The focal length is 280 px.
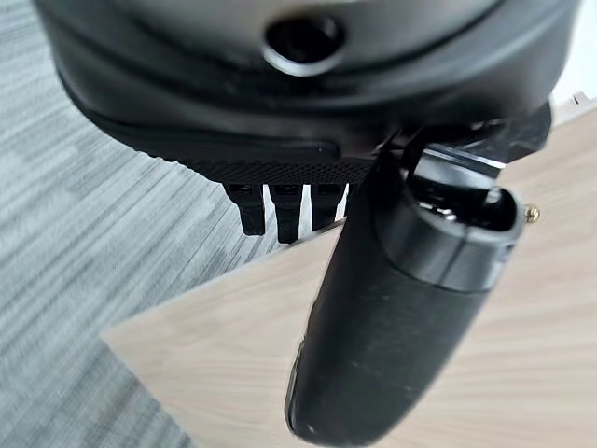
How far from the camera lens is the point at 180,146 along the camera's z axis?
6.3 cm

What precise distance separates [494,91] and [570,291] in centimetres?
13.7

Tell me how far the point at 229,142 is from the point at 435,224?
4.4cm

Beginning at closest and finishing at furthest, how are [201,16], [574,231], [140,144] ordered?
[201,16] < [140,144] < [574,231]

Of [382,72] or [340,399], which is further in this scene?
[340,399]

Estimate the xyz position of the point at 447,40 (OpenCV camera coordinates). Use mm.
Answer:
(18, -25, 37)

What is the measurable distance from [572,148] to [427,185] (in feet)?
0.307

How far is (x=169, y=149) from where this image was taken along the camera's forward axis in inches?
2.57

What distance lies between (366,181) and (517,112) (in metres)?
0.030

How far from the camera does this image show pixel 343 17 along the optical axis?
3.5cm

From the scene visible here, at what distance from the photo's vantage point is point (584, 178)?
9.5 centimetres

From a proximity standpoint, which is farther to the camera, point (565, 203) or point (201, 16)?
point (565, 203)

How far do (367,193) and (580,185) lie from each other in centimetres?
8.5

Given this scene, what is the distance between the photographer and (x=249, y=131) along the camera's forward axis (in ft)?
0.187

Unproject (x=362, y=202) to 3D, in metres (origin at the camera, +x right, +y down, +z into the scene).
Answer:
(0.011, -0.007, 0.062)

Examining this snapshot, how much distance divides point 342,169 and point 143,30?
5.6cm

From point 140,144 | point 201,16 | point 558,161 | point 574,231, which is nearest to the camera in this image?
point 201,16

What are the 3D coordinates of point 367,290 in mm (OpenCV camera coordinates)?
(11, 12, 59)

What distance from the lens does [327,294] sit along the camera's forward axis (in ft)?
0.228

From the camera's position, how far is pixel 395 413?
67 mm

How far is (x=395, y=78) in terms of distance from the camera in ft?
0.143

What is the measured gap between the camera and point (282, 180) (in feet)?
0.327

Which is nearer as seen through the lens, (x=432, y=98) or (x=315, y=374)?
(x=432, y=98)
